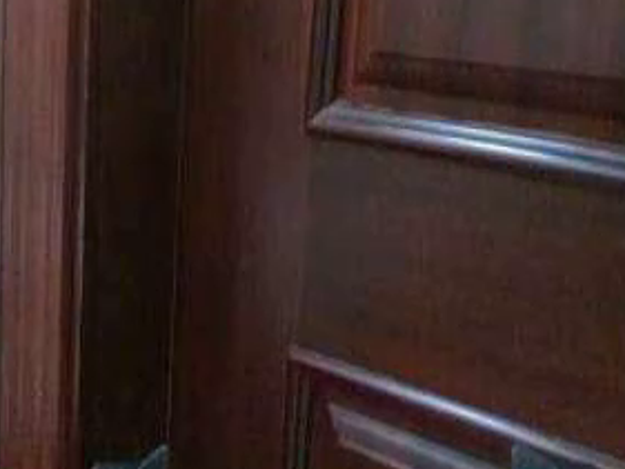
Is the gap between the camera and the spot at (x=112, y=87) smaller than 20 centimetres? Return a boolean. false
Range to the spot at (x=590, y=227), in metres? Maybe 0.424 metres.
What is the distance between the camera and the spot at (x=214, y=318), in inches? 22.3 inches.
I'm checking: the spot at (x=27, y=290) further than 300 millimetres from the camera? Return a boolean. true
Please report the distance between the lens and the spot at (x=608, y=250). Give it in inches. 16.5 inches or so.
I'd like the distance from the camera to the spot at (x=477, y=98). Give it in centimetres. About 45.5 centimetres.
